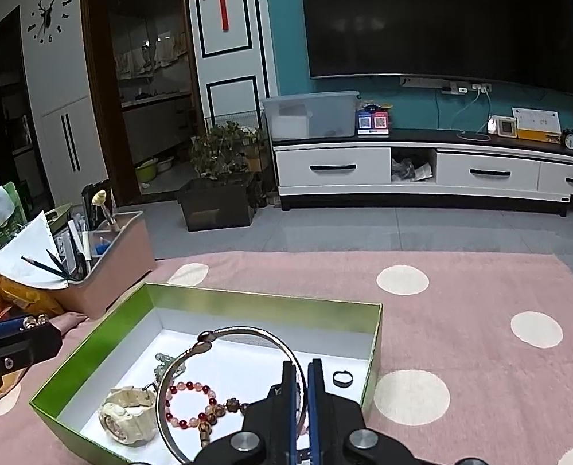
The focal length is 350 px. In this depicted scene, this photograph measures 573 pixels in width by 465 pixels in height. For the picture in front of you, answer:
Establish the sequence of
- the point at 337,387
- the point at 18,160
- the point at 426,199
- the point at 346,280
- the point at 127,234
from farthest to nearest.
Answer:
1. the point at 18,160
2. the point at 426,199
3. the point at 127,234
4. the point at 346,280
5. the point at 337,387

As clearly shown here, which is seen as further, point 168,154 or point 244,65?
point 168,154

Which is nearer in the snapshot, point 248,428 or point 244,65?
point 248,428

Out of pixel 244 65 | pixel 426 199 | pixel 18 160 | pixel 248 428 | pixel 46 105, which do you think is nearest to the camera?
pixel 248 428

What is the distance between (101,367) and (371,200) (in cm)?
173.3

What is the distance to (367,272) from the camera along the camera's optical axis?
1.621 feet

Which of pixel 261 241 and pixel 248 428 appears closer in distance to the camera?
pixel 248 428

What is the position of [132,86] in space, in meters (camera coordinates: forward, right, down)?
(3.570, -1.773, -1.729)

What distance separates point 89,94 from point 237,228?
168.2 centimetres

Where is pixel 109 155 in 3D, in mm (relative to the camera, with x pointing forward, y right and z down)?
(2476, -1378, -640)

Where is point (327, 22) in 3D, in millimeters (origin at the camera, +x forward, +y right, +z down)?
(1730, 209, -1198)

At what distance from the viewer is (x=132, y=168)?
9.007ft

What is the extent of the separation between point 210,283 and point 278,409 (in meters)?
0.446

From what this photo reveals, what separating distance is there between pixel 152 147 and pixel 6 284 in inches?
123.82

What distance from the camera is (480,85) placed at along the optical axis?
5.541 feet

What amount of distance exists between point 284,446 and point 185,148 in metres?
4.053

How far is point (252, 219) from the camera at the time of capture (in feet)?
6.368

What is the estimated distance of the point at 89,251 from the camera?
0.487m

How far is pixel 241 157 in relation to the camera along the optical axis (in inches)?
78.84

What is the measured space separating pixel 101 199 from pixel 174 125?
347.5 cm

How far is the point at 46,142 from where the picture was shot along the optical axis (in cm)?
250.8

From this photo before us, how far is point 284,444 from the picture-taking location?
0.249 feet

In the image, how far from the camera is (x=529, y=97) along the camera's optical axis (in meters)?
1.632
